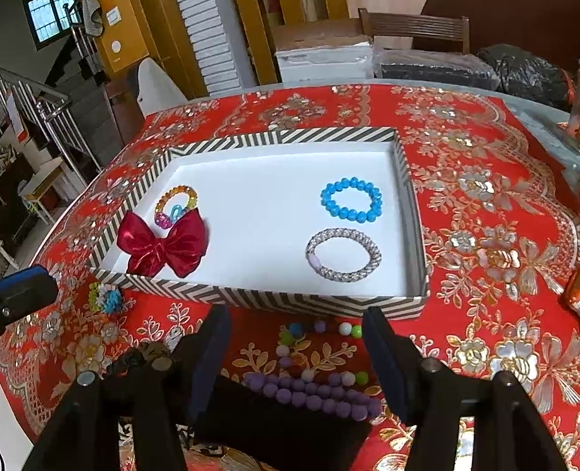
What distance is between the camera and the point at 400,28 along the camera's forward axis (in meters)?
0.66

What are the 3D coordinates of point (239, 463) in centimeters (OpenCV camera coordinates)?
(-3.4, 15.2, 13.2)

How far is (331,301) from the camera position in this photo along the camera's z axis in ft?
0.56

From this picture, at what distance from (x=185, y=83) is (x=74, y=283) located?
1.13 meters

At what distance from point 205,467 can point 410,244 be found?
0.24m

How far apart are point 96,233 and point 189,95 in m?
1.05

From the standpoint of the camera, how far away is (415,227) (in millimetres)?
207

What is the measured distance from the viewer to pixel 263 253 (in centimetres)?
24.9

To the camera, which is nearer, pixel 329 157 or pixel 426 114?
pixel 329 157

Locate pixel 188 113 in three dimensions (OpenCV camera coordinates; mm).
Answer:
(-252, -301, 593)

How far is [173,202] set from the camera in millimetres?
334

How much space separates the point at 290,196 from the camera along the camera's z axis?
29.4cm

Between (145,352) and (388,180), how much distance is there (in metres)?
0.29

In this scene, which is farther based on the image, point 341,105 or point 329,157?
point 341,105

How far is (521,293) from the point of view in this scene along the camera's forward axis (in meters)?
0.17

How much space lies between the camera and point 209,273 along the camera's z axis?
24.6 cm

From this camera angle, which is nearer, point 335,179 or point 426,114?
point 335,179

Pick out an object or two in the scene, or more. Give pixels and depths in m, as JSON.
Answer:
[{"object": "red embroidered tablecloth", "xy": [484, 212], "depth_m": 0.230}]
